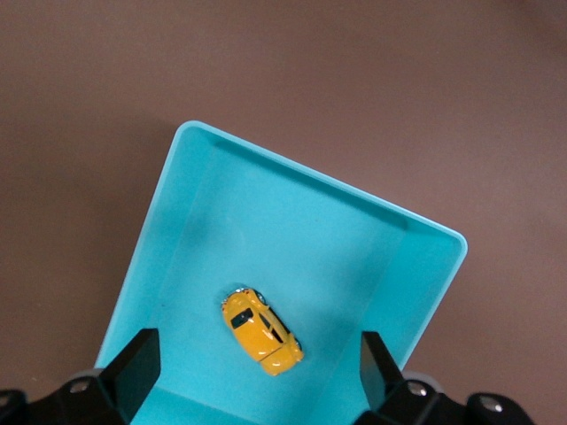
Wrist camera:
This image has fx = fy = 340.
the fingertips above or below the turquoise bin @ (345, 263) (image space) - below
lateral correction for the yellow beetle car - 1.5 cm to the left
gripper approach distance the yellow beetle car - 18.2 cm
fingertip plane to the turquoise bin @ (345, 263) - 20.8 cm
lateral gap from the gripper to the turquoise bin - 7.8 cm to the right
